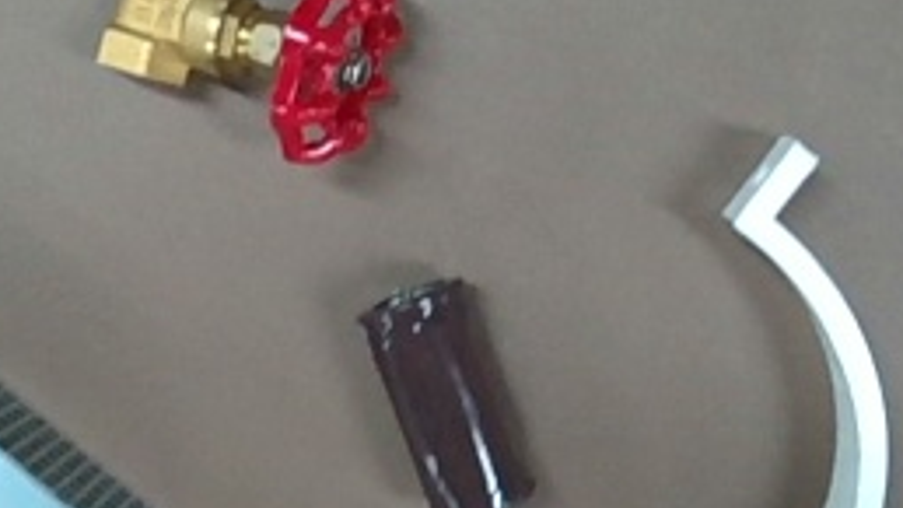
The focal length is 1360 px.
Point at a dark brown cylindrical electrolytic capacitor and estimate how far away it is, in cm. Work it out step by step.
Position in the image: (428, 338)
Opposite edges: (399, 420), (502, 385)
Apparent span = √((502 − 399)² + (420 − 385)²) = 109 px
Actual span ≈ 2.9 cm
Depth = focal length × actual span / apparent span = 1360 × 2.9 / 109 = 36.2 cm
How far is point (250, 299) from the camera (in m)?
0.379
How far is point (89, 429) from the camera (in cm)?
39.2
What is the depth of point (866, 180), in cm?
35.5
